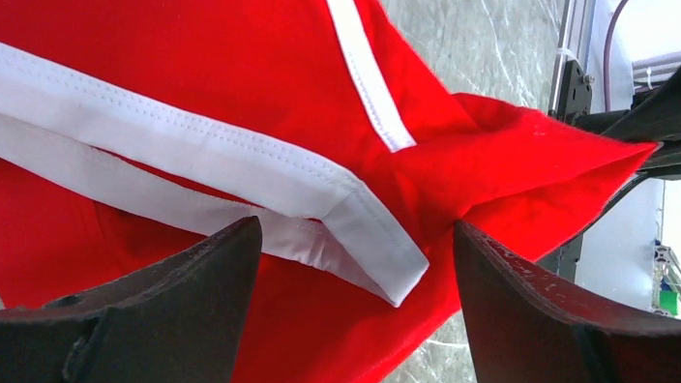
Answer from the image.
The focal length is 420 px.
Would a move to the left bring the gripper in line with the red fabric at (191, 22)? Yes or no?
yes
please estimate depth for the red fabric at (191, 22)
12.5 cm
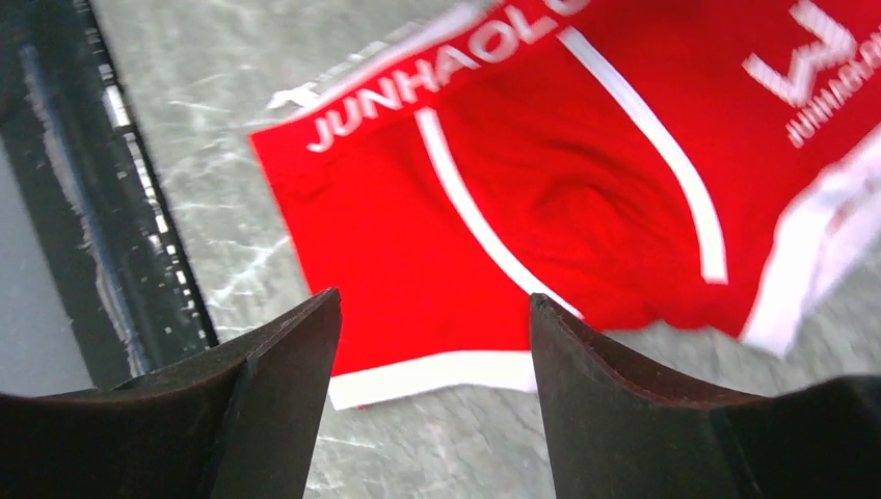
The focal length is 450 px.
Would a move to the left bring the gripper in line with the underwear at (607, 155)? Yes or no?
no
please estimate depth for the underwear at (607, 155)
22.9 cm
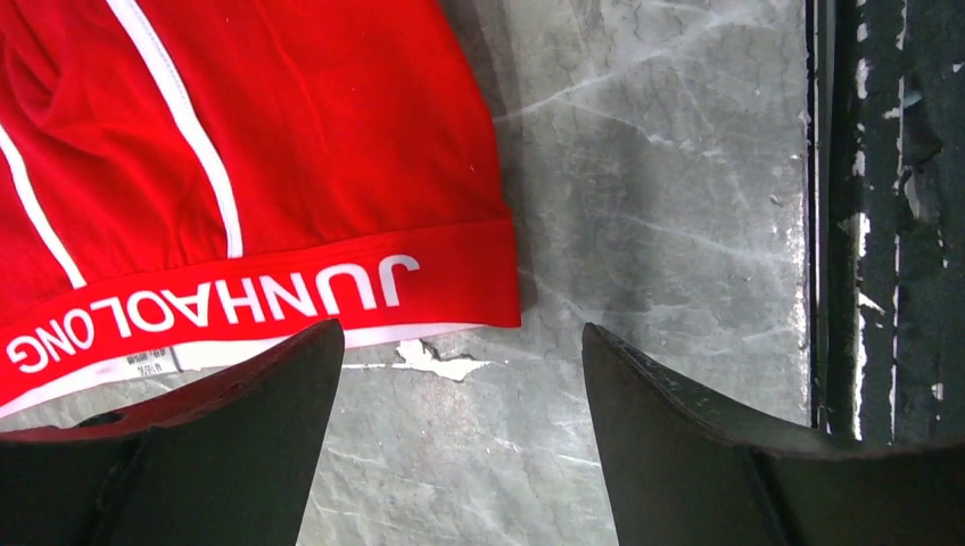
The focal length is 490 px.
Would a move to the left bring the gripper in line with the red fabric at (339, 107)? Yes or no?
yes
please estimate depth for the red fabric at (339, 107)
16.5 cm
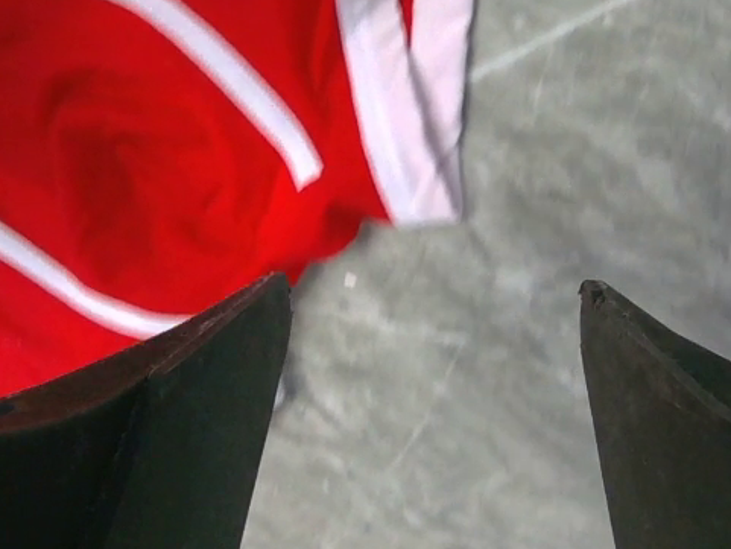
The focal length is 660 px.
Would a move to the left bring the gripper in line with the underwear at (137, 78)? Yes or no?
yes
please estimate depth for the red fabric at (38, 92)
22.0 cm
